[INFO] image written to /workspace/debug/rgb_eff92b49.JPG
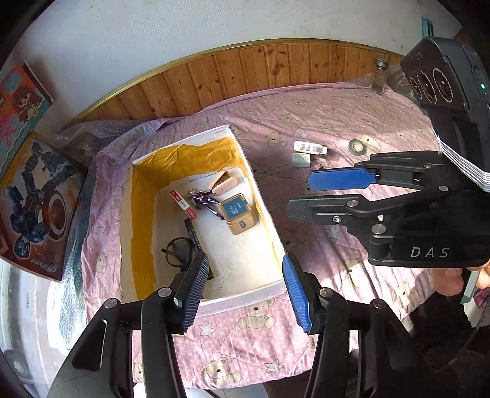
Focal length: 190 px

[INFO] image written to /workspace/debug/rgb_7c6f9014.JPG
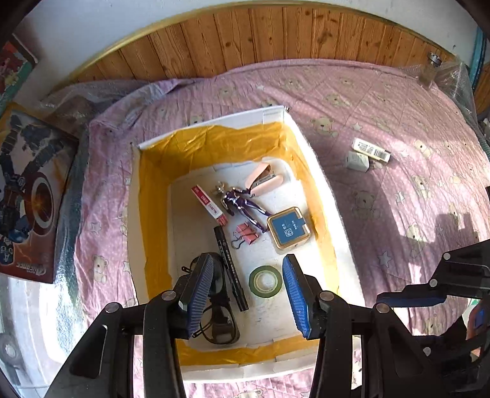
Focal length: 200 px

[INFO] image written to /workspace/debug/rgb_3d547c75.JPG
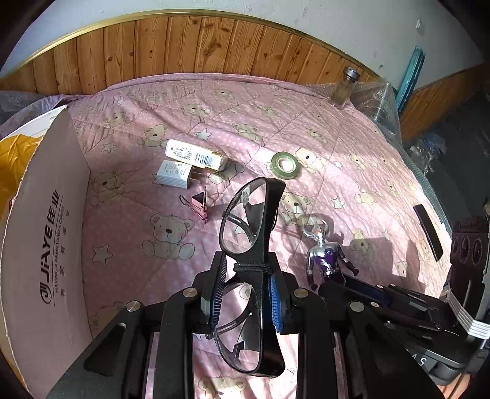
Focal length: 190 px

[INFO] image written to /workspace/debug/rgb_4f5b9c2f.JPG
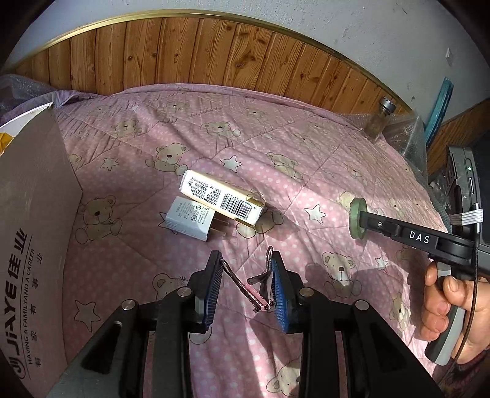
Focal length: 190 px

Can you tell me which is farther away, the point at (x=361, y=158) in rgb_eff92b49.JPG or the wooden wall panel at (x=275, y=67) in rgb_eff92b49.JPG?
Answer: The wooden wall panel at (x=275, y=67) in rgb_eff92b49.JPG, I'd say.
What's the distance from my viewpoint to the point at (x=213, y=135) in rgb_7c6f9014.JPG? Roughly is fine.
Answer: The camera is 27 cm from the point at (x=213, y=135) in rgb_7c6f9014.JPG.
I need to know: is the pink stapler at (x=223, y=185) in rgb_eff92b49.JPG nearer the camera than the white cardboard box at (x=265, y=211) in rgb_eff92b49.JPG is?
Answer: no
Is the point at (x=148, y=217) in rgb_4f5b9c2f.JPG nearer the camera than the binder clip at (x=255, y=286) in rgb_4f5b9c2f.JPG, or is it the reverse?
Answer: Should be the binder clip at (x=255, y=286) in rgb_4f5b9c2f.JPG.
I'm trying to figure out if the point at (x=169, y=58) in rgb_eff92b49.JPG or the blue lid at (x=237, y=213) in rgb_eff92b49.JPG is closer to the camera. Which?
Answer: The blue lid at (x=237, y=213) in rgb_eff92b49.JPG is closer to the camera.
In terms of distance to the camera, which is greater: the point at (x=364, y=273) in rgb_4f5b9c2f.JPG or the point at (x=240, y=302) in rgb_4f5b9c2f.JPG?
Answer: The point at (x=364, y=273) in rgb_4f5b9c2f.JPG sits farther back.
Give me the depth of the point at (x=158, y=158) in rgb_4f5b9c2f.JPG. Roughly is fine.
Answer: I'd say 23 cm.
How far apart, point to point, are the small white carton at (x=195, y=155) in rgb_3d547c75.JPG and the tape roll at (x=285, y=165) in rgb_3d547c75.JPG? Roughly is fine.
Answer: Roughly 15 cm.
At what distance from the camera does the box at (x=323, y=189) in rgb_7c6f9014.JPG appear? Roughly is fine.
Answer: Looks like 20 cm.
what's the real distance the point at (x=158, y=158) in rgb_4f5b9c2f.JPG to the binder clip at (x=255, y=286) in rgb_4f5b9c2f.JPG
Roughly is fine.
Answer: Just about 20 cm.
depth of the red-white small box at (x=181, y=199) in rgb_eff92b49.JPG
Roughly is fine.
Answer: Around 37 cm.
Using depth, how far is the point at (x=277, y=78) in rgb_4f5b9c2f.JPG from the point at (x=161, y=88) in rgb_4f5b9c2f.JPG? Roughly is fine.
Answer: Roughly 31 cm.
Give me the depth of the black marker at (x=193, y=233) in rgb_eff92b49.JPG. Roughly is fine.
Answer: About 35 cm.
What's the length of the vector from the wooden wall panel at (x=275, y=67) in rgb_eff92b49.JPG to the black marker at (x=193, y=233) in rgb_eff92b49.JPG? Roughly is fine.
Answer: Best guess: 65 cm.
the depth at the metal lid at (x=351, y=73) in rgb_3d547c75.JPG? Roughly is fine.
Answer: Depth: 48 cm.
